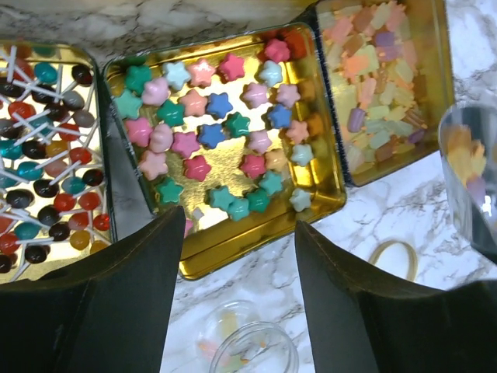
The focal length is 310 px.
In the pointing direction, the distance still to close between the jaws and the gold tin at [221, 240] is 2.8 in.
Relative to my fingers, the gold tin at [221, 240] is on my left.
